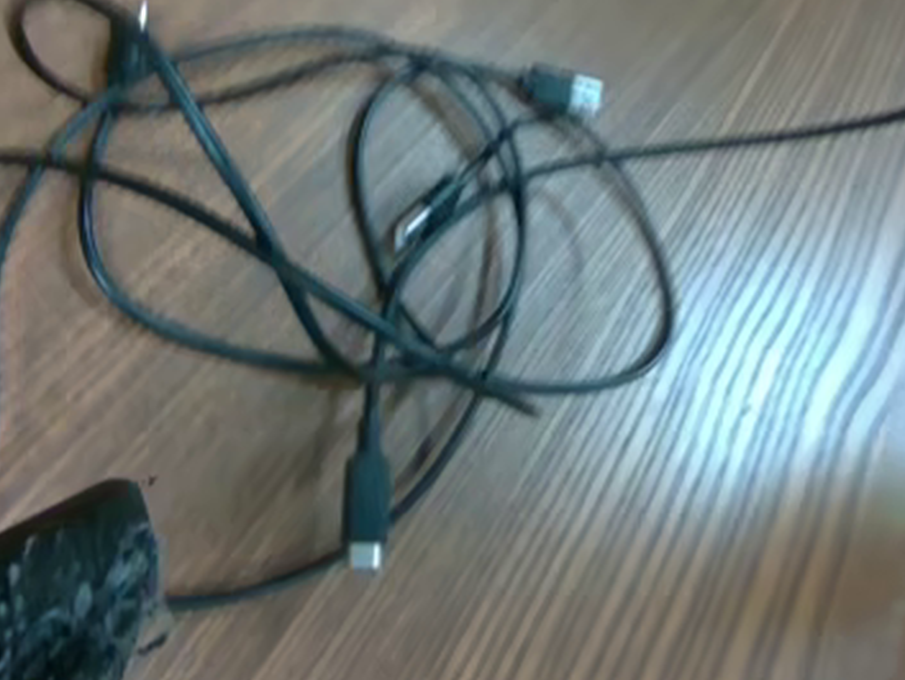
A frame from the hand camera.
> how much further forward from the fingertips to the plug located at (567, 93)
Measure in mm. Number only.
257
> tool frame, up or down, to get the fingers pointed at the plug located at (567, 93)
down
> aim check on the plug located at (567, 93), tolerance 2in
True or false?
true
